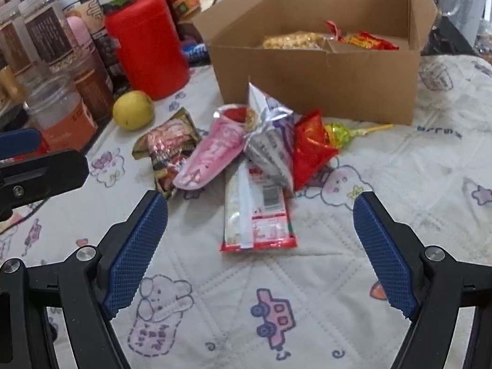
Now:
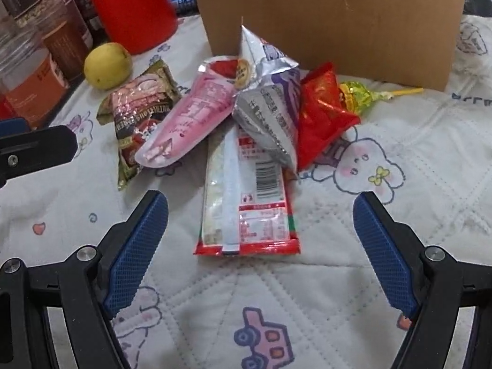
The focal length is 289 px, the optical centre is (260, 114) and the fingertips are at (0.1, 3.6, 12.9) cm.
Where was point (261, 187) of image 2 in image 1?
[267, 203]
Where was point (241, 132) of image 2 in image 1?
[251, 164]
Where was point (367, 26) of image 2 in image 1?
[345, 80]
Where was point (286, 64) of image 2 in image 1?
[283, 112]
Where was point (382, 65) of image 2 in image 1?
[359, 109]
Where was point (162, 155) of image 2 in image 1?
[193, 181]
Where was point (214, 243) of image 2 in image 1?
[234, 243]
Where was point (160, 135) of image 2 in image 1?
[190, 167]
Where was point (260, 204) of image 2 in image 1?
[267, 215]
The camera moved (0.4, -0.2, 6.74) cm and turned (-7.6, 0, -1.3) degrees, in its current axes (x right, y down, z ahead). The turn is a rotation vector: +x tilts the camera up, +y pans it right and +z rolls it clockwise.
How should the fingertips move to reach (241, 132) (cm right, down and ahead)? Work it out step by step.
In image 1: (251, 164)
Lens distortion: small
With the camera's turn undone = (251, 164) rotated by (7.6, 0, 1.3) degrees = (250, 125)
Shift in x = 250 - 241 = 9 px, too small to triangulate
Depth ≈ 20.7 cm
Right of the camera = (x - centre x) * depth / focal length = (241 - 260) * 20.7 / 289 = -1.4 cm
Down from the camera = (y - centre y) * depth / focal length = (132 - 114) * 20.7 / 289 = 1.3 cm
Offset = (right, down, depth) - fingertips = (-1.4, 1.3, 20.7) - (0.1, 3.6, 12.9) = (-1.5, -2.3, 7.8) cm
Would closing now pinch that exact spot? no
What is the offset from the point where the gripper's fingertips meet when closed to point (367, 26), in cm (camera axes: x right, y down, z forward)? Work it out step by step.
In image 1: (345, 80)
Lens distortion: too large to triangulate
Depth ≈ 19.7 cm
Right of the camera ≈ 7.9 cm
Down from the camera ≈ -6.5 cm
Offset = (right, down, depth) - fingertips = (7.9, -6.5, 19.7) - (0.1, 3.6, 12.9) = (7.8, -10.1, 6.8) cm
Would closing now pinch that exact spot? no
